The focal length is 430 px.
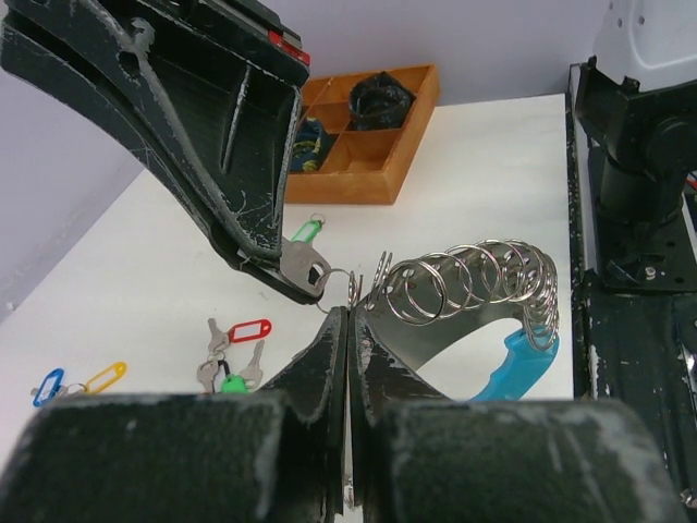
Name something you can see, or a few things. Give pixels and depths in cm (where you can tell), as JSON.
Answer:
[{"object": "keyring", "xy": [539, 319]}, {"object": "key", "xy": [306, 265], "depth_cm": 16.2}]

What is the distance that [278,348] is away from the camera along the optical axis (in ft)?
1.37

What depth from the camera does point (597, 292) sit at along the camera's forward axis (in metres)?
0.36

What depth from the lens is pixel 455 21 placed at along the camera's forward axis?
1.985 ft

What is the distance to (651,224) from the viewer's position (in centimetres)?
36.7

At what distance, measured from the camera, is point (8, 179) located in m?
0.61

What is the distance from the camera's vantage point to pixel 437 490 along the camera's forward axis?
30 millimetres

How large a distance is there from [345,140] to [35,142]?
1.567ft

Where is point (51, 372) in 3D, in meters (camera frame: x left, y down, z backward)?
(0.350, 0.128, -0.485)

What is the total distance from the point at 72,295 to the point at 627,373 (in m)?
0.65

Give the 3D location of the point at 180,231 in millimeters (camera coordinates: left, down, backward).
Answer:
(251, -42, -608)

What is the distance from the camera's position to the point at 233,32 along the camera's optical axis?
0.524 feet

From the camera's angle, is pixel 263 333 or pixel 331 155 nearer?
pixel 263 333

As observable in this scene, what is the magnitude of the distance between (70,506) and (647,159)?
37.4 cm

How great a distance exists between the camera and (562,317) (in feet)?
1.18

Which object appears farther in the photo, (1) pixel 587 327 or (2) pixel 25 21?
(1) pixel 587 327

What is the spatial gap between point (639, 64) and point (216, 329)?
433 millimetres

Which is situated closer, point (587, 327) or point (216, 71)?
point (216, 71)
